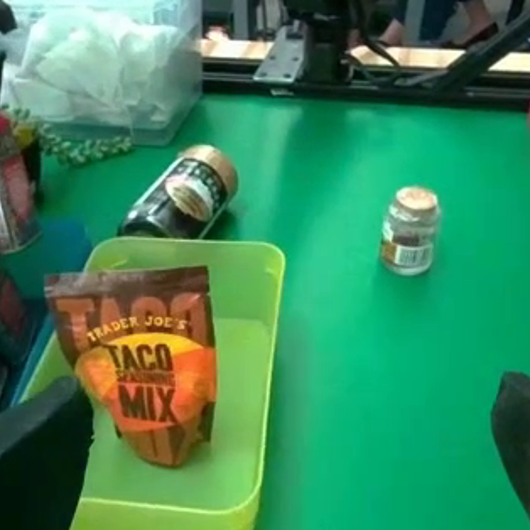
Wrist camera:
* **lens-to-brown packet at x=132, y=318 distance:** 261 mm.
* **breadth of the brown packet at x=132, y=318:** 71 mm.
